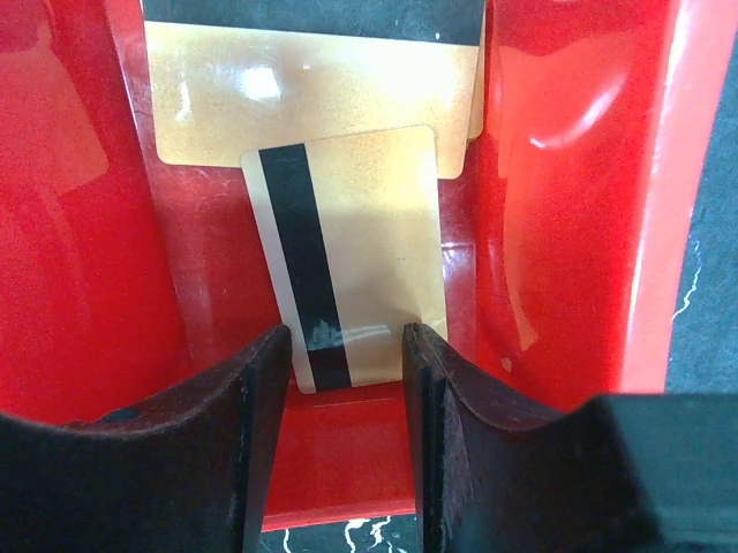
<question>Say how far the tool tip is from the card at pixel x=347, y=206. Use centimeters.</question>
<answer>4.2 cm</answer>
